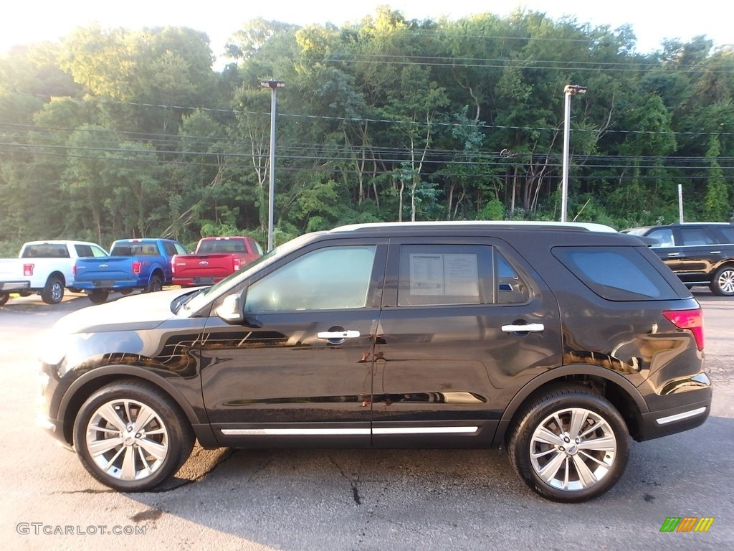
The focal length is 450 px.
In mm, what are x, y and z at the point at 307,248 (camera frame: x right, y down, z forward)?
(-418, -190, 3170)

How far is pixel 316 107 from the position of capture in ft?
99.1

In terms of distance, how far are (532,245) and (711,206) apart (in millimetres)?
38704

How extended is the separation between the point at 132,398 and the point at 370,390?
162 centimetres

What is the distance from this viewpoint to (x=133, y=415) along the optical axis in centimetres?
310

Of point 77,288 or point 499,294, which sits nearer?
point 499,294

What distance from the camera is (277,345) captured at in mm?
2969

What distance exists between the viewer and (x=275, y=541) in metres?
2.62

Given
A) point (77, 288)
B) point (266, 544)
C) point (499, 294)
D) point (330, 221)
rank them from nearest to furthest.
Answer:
point (266, 544) < point (499, 294) < point (77, 288) < point (330, 221)

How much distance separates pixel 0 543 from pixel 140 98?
36.5m

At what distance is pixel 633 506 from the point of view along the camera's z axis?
2.96 meters

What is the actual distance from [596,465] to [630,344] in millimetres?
854

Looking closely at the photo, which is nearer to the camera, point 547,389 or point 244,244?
point 547,389

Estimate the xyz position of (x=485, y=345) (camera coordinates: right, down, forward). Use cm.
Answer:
(78, 46, 295)

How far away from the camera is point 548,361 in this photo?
116 inches

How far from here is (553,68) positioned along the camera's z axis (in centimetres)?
3141

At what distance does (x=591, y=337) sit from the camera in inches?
117

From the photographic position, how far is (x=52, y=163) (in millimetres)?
30969

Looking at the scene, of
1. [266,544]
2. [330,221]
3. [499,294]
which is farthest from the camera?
[330,221]

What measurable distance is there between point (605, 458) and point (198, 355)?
2.81 meters

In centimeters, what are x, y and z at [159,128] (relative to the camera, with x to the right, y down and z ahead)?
(-1583, -1118, 3419)

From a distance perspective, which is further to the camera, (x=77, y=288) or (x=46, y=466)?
(x=77, y=288)

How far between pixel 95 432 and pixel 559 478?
3188 mm
